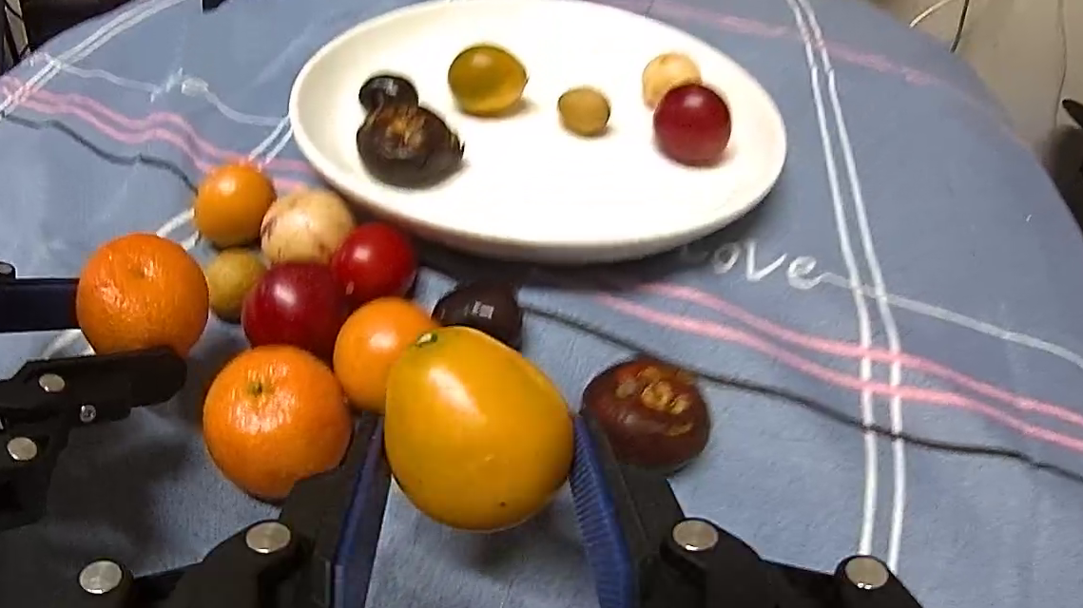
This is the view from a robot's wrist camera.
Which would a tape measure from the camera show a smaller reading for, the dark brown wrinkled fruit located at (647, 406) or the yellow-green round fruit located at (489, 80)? the dark brown wrinkled fruit
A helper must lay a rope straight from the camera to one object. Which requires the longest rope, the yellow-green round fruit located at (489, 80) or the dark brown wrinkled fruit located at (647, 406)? the yellow-green round fruit
